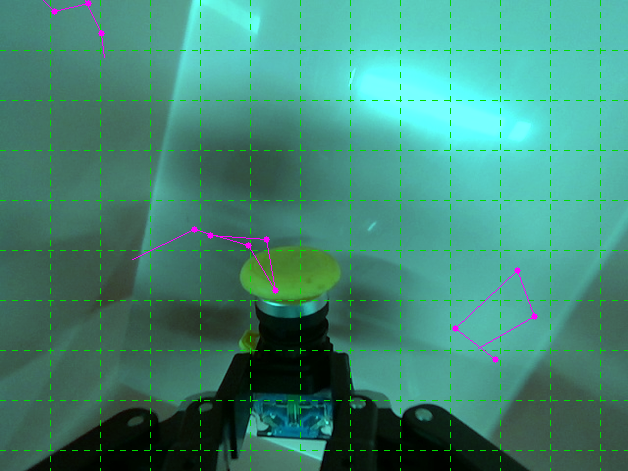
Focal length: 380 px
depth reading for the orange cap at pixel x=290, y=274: 5.8 inches
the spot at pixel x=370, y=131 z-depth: 6.9 inches
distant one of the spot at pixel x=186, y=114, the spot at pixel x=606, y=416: the spot at pixel x=186, y=114
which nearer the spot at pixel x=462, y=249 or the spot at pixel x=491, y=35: the spot at pixel x=491, y=35
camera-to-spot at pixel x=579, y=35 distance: 6.0 inches
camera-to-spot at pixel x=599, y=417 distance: 6.0 inches
